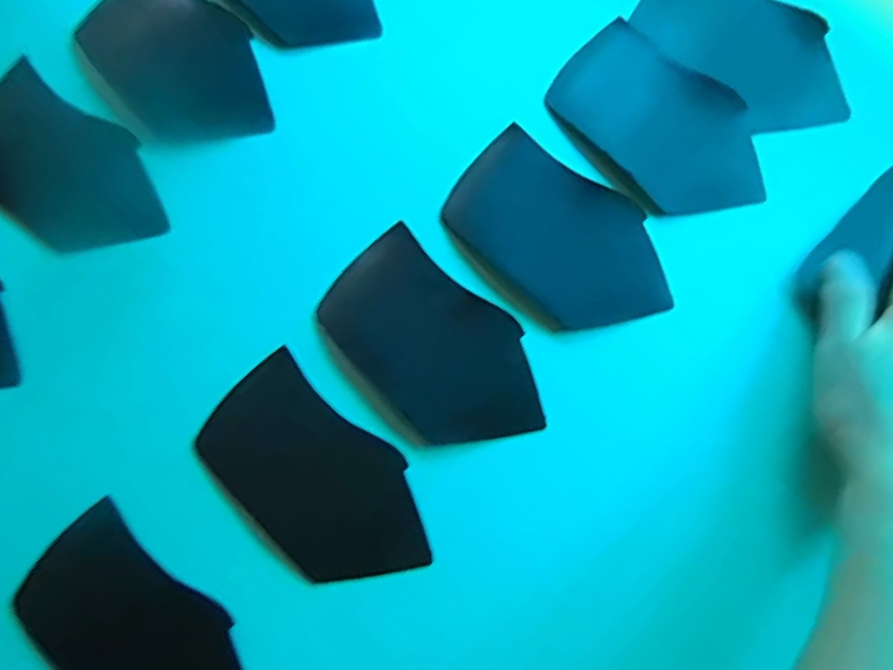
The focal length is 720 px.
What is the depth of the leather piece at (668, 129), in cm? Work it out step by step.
Endpoints: (590, 39), (761, 202)
Real size ≈ 13.5 cm
Size in the image = √((761 − 590)² + (202 − 39)²) = 236 px
Distance from the camera = focal length × real size / size in the image = 720 × 13.5 / 236 = 41.2 cm
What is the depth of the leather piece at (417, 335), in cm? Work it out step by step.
Endpoints: (365, 249), (537, 432)
Real size ≈ 13.5 cm
Size in the image = √((537 − 365)² + (432 − 249)²) = 251 px
Distance from the camera = focal length × real size / size in the image = 720 × 13.5 / 251 = 38.7 cm
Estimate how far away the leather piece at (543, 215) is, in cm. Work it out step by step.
Endpoints: (483, 151), (663, 312)
Real size ≈ 13.4 cm
Size in the image = √((663 − 483)² + (312 − 151)²) = 241 px
Distance from the camera = focal length × real size / size in the image = 720 × 13.4 / 241 = 40.0 cm
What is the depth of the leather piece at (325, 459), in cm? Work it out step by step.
Endpoints: (242, 378), (429, 565)
Real size ≈ 13.6 cm
Size in the image = √((429 − 242)² + (565 − 378)²) = 264 px
Distance from the camera = focal length × real size / size in the image = 720 × 13.6 / 264 = 37.1 cm
